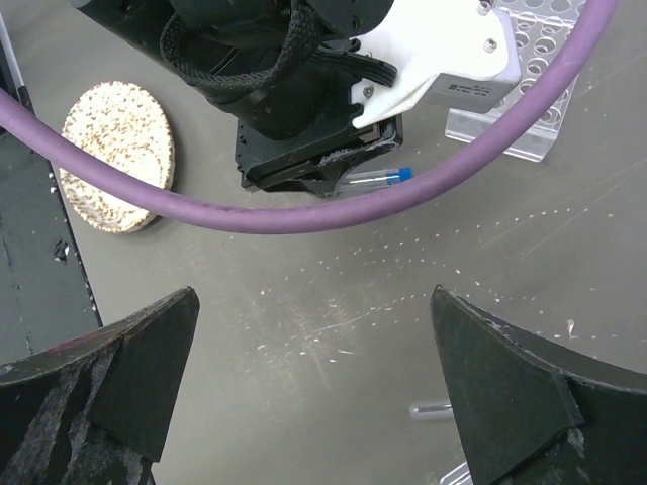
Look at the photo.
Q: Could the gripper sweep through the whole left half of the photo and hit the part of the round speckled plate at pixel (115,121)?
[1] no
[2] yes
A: [2]
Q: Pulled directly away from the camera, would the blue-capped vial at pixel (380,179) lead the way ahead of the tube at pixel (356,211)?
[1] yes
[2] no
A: [1]
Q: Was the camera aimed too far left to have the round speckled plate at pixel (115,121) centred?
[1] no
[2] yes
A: [1]
